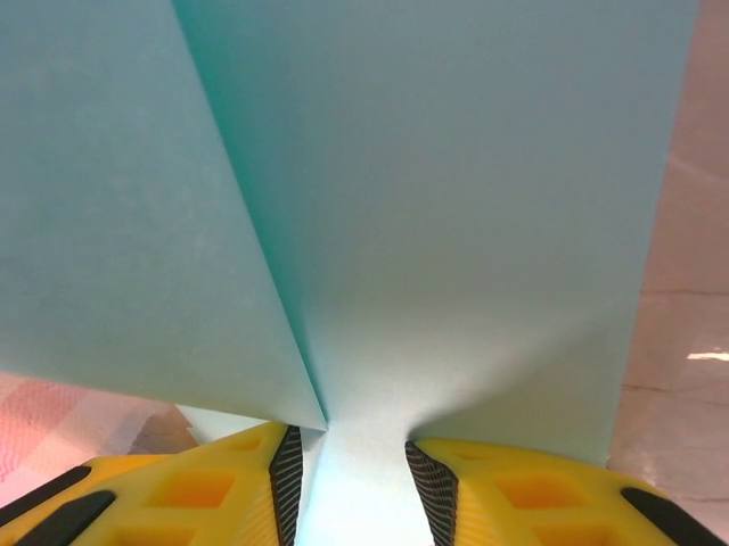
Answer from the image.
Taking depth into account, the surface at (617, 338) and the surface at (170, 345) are 2.8 in apart.
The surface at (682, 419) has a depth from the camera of 2.1 in.
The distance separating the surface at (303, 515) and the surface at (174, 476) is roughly 2.8 in.
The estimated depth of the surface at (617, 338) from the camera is 1.9 in.
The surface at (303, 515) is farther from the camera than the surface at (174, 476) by 2.3 in.
